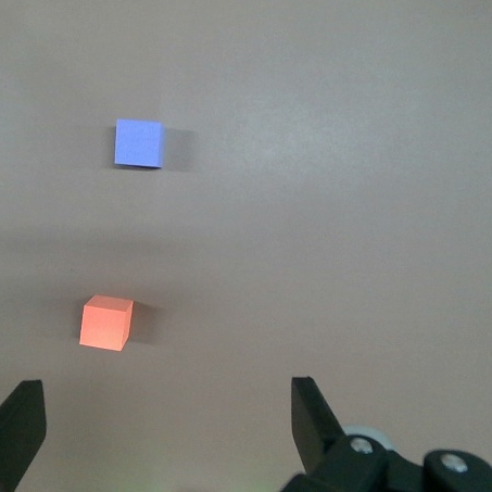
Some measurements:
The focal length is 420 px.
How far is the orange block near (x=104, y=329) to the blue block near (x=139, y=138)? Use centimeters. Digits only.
27.7

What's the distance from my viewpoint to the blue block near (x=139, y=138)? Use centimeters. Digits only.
57.4

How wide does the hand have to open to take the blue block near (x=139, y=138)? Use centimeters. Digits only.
6.5

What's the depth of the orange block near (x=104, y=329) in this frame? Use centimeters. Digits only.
61.0

